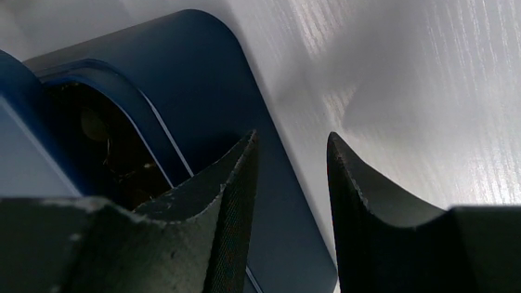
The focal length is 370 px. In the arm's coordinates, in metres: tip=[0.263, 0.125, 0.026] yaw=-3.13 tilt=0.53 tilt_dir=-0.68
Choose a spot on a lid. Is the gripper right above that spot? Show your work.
Lid: pixel (23, 144)
Going straight down, the gripper lands at: (306, 122)
Gap right in the image: about -0.068 m
Gap up in the image: about 0.019 m (measured in the arm's xy plane; from this camera angle, the point appears below the landing spot)
Image right, in the arm's axes = (cos(yaw), sin(yaw)) = (cos(-3.13), sin(-3.13)) = (-1.000, -0.012)
Image up, in the arm's axes = (-sin(yaw), cos(yaw)) = (0.012, -1.000)
Move = gap right * image right + gap up * image up = -0.068 * (-1.000, -0.012) + 0.019 * (0.012, -1.000) = (0.068, -0.018) m
Goal = tip + move = (0.263, 0.125) + (0.068, -0.018) = (0.331, 0.107) m
Distance to move = sqrt(0.068^2 + (-0.018)^2) = 0.070 m
Lined up (within 0.02 m)? 0.070 >= 0.02, so no
